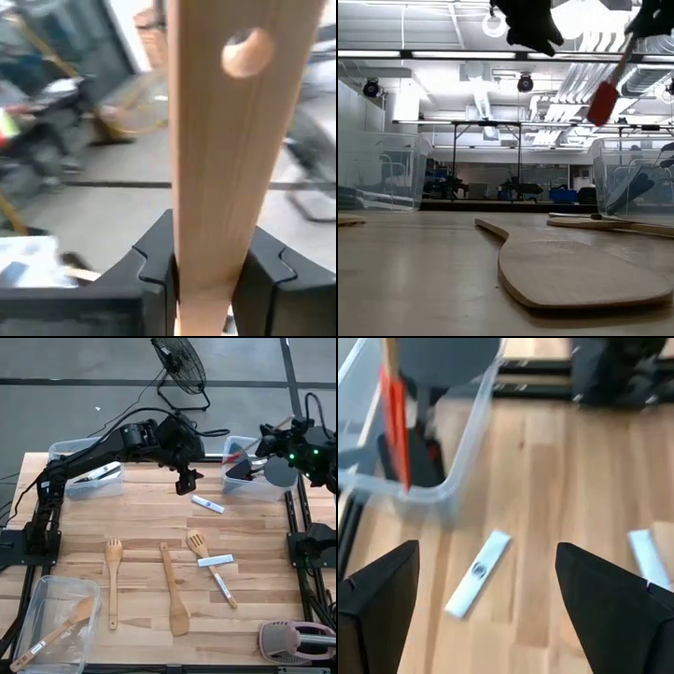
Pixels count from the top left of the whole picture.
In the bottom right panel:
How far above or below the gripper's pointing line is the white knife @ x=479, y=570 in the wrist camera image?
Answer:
down 154 mm
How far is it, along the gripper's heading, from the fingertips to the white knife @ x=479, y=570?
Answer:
246 mm
